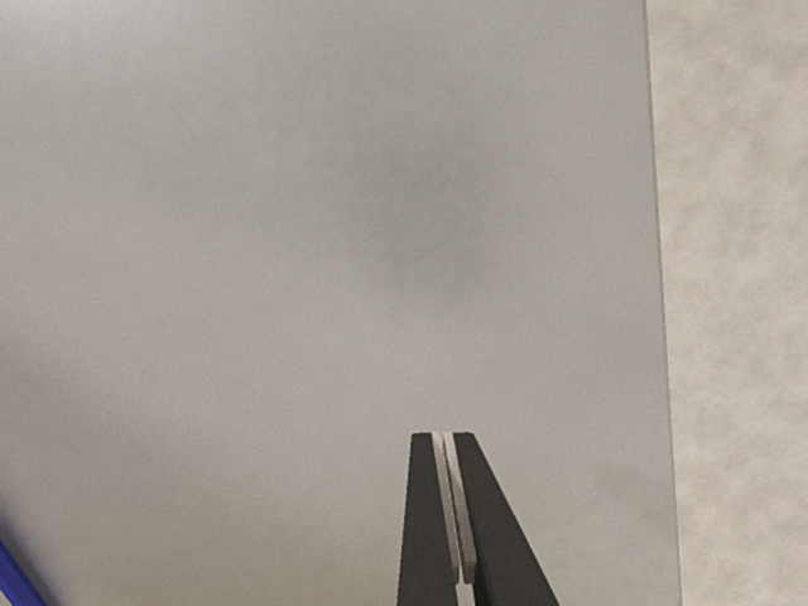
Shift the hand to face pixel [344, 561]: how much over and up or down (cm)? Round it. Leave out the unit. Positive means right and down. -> -3, +9
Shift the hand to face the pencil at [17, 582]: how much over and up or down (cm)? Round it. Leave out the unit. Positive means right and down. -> -16, +10
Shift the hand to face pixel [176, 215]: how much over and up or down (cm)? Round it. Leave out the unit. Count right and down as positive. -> -8, -4
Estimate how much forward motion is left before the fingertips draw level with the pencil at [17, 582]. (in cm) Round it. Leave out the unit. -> 5
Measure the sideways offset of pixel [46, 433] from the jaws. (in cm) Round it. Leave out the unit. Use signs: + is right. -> -14
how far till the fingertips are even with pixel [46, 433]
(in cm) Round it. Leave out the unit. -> 6
